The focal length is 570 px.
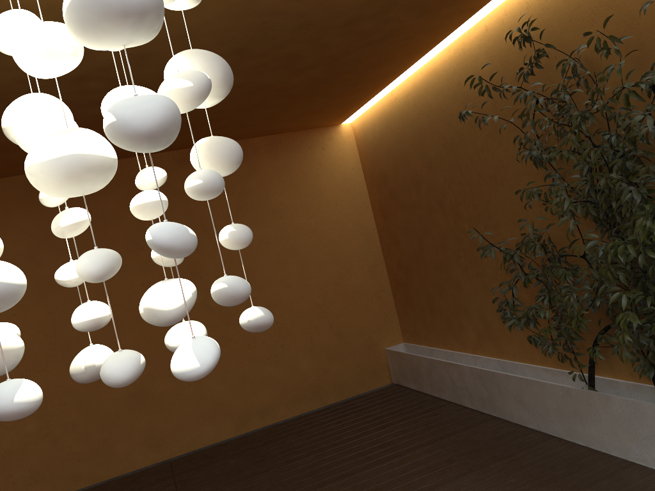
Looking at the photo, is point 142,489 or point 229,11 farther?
point 142,489

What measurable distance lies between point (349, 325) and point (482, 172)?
8.35 ft

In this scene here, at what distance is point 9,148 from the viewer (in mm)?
4477

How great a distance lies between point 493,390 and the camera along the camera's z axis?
4.54m

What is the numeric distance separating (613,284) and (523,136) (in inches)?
54.7

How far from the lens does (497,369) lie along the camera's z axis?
190 inches

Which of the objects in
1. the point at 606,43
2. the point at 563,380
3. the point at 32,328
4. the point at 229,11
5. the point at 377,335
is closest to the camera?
the point at 606,43

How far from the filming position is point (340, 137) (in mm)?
6463

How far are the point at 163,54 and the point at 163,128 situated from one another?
2778 millimetres

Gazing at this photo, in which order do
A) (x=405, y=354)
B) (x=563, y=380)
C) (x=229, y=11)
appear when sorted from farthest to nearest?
(x=405, y=354) > (x=563, y=380) > (x=229, y=11)

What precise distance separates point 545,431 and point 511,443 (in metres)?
0.27

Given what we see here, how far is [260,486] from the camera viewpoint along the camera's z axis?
4298 millimetres

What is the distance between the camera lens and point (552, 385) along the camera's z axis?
3.86 meters

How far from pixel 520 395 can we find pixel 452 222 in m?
1.58

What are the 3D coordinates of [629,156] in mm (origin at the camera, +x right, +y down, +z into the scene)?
(1533, -450, 2884)

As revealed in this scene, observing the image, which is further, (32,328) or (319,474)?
(32,328)

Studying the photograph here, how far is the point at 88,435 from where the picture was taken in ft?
17.6

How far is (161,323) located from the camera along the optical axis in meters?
1.14

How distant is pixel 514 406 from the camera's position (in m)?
4.32

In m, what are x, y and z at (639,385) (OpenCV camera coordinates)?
(1.90, 0.85, 3.46)

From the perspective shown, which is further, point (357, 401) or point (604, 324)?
point (357, 401)

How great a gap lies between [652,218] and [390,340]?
12.8 ft

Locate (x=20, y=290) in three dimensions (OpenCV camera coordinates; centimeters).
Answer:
(-46, 7, 85)
